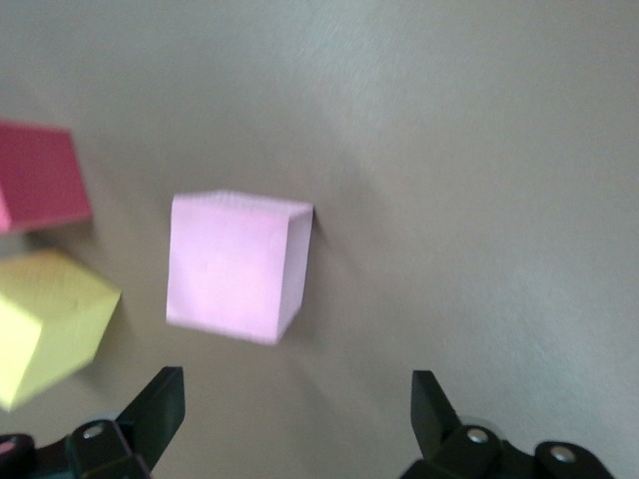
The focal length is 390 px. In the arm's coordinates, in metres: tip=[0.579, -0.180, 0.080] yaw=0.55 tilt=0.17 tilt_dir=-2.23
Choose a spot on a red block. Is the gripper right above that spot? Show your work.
Red block: pixel (40, 179)
Spot straight below the gripper: (327, 321)
Error right in the image ≈ -0.167 m
Error up in the image ≈ 0.093 m
Image right, in the arm's axes = (cos(yaw), sin(yaw)) = (cos(0.55), sin(0.55)) = (0.853, 0.523)
Image up, in the arm's axes = (-sin(yaw), cos(yaw)) = (-0.523, 0.853)
Move = error right · image right + error up · image up = -0.167 · (0.853, 0.523) + 0.093 · (-0.523, 0.853) = (-0.191, -0.008) m
Goal = tip + move = (0.579, -0.180) + (-0.191, -0.008) = (0.388, -0.188) m
Distance to move = √((-0.191)² + (-0.008)²) = 0.191 m
Lined up (within 0.02 m)? 0.191 ≥ 0.02, so no
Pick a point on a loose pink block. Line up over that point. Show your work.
Loose pink block: pixel (235, 264)
Spot straight below the gripper: (327, 321)
Error right in the image ≈ -0.034 m
Error up in the image ≈ 0.049 m
Image right, in the arm's axes = (cos(yaw), sin(yaw)) = (cos(0.55), sin(0.55)) = (0.853, 0.523)
Image up, in the arm's axes = (-sin(yaw), cos(yaw)) = (-0.523, 0.853)
Move = error right · image right + error up · image up = -0.034 · (0.853, 0.523) + 0.049 · (-0.523, 0.853) = (-0.055, 0.024) m
Goal = tip + move = (0.579, -0.180) + (-0.055, 0.024) = (0.524, -0.156) m
Distance to move = √((-0.055)² + 0.024²) = 0.060 m
Lined up before the move (within 0.02 m)? 0.060 ≥ 0.02, so no
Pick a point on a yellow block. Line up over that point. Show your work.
Yellow block: pixel (45, 324)
Spot straight below the gripper: (327, 321)
Error right in the image ≈ -0.149 m
Error up in the image ≈ 0.013 m
Image right, in the arm's axes = (cos(yaw), sin(yaw)) = (cos(0.55), sin(0.55)) = (0.853, 0.523)
Image up, in the arm's axes = (-sin(yaw), cos(yaw)) = (-0.523, 0.853)
Move = error right · image right + error up · image up = -0.149 · (0.853, 0.523) + 0.013 · (-0.523, 0.853) = (-0.134, -0.067) m
Goal = tip + move = (0.579, -0.180) + (-0.134, -0.067) = (0.445, -0.247) m
Distance to move = √((-0.134)² + (-0.067)²) = 0.150 m
Lined up before the move (within 0.02 m)? 0.150 ≥ 0.02, so no
